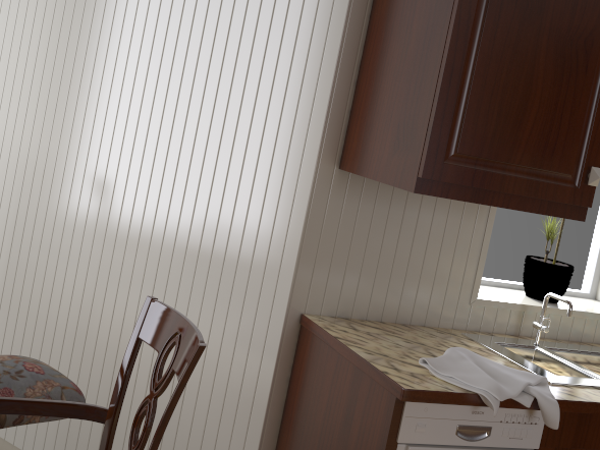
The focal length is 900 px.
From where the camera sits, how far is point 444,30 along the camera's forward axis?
223cm

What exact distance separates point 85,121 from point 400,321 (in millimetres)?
1304

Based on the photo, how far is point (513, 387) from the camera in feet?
7.55

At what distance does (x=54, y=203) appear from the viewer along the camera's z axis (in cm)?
324

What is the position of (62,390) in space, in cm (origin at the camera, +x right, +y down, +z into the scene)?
(-62, 43, 236)

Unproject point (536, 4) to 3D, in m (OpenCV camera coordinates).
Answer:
(0.60, -0.56, 2.28)

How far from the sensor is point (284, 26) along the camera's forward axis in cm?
269

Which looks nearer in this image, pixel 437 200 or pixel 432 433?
pixel 432 433

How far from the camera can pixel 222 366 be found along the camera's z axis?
2.81m

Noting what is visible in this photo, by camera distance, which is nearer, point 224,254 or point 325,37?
point 325,37

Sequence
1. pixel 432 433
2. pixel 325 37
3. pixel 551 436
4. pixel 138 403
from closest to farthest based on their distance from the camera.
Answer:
pixel 432 433
pixel 551 436
pixel 325 37
pixel 138 403

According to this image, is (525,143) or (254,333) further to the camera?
(254,333)

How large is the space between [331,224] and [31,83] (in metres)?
1.38

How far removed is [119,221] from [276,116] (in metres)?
0.73

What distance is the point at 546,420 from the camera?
228 centimetres

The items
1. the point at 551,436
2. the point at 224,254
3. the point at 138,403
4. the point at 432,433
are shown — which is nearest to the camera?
the point at 432,433

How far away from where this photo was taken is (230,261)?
9.18 feet

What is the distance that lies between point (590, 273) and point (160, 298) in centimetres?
163

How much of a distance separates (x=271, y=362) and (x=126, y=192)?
31.4 inches

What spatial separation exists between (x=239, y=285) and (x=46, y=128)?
3.44 feet

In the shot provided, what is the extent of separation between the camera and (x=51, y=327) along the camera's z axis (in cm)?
324

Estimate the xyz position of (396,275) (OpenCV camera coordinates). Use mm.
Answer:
(298, 154, 2808)

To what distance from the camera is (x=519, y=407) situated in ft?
7.52
